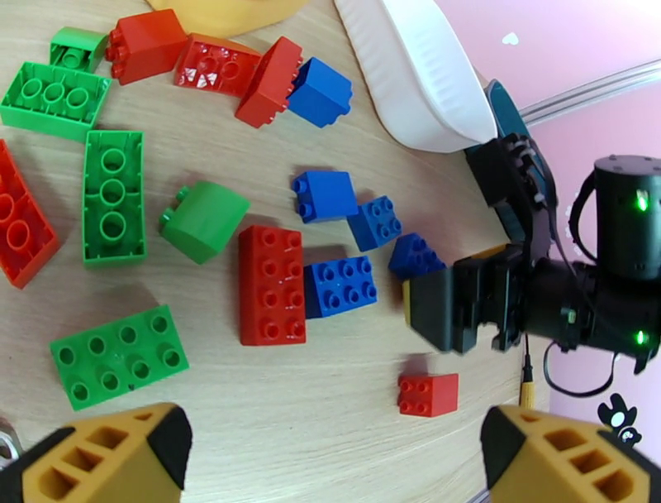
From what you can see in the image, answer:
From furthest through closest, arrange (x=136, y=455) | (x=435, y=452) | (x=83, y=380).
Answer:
(x=435, y=452) → (x=83, y=380) → (x=136, y=455)

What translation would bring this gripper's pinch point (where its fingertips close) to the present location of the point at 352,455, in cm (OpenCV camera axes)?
(1.1, 8.8, 12.3)

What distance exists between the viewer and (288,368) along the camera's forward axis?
19.8 centimetres

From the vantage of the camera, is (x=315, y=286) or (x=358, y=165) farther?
(x=358, y=165)

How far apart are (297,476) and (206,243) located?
0.150 meters

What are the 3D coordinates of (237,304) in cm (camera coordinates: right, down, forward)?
(-5.3, 2.5, 18.6)

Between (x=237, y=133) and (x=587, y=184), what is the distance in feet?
0.754

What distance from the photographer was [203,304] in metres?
0.173

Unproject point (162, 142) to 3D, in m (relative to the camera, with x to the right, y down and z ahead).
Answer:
(-0.097, -0.066, 0.171)

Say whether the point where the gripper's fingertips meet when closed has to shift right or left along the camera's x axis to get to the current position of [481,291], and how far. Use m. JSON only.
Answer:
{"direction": "right", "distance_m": 0.091}

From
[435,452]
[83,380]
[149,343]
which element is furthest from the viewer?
[435,452]

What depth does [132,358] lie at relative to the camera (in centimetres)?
12.5

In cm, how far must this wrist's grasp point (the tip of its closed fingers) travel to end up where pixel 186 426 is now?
4.8

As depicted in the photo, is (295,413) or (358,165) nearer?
(295,413)

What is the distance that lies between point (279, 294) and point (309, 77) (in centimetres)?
14.6

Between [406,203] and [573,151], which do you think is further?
[573,151]

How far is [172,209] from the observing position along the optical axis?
0.559 feet

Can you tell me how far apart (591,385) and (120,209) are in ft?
2.599

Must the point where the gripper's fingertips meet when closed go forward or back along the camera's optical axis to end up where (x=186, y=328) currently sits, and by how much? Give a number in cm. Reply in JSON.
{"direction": "forward", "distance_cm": 7.4}

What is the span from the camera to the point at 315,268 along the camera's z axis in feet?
0.661

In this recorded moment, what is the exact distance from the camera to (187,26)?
17.2 cm

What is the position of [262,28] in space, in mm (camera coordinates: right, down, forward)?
(-59, -190, 234)

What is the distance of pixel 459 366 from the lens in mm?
316

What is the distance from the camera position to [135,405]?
5.39 inches

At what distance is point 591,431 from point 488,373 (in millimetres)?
326

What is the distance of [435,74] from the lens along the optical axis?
38.1 centimetres

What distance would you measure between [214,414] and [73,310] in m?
0.091
